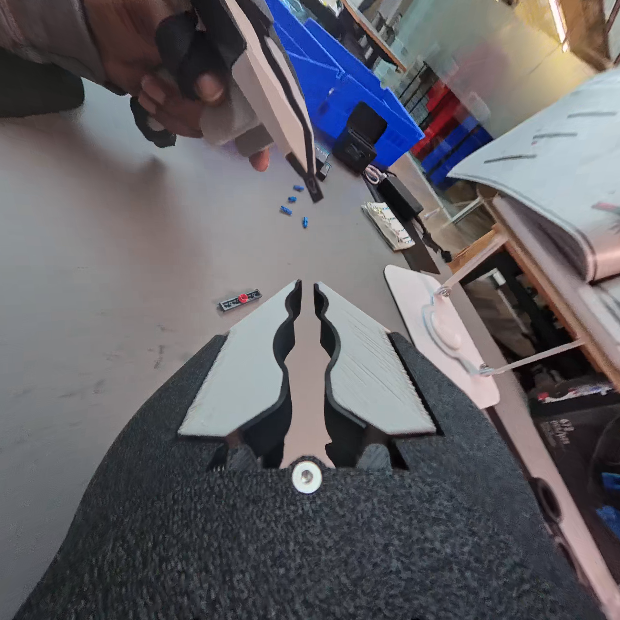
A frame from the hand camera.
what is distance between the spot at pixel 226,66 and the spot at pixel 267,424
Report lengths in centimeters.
19.7 centimeters
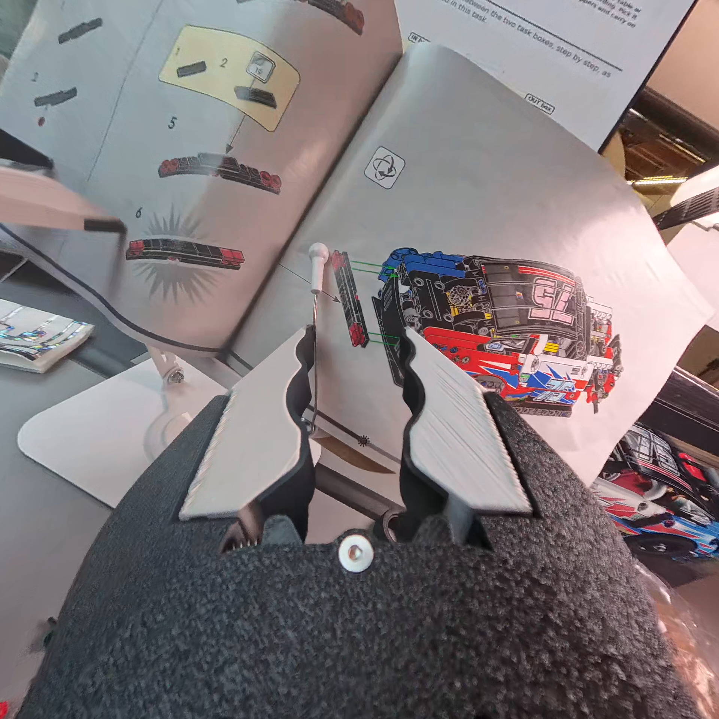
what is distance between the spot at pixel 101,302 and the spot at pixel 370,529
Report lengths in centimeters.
29.6 centimeters
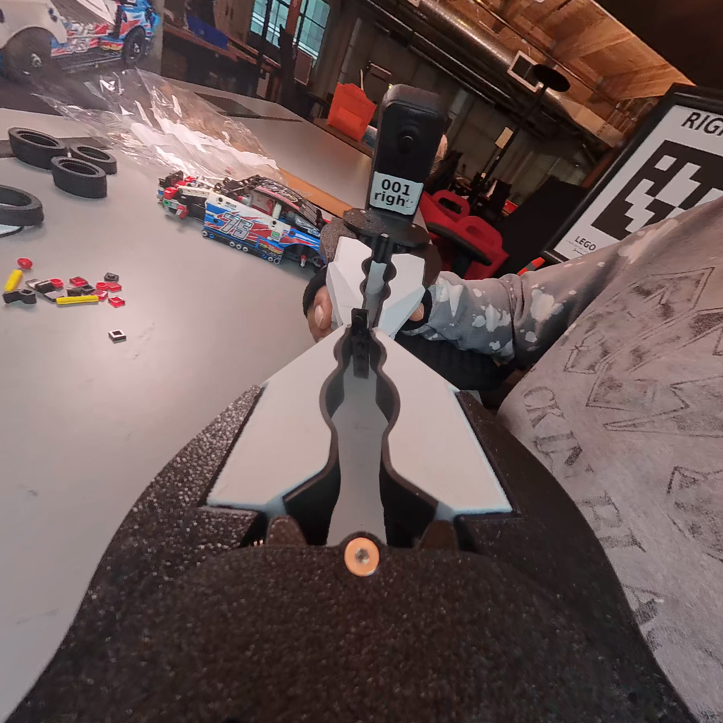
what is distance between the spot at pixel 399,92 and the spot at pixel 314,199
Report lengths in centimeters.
50.3 centimeters
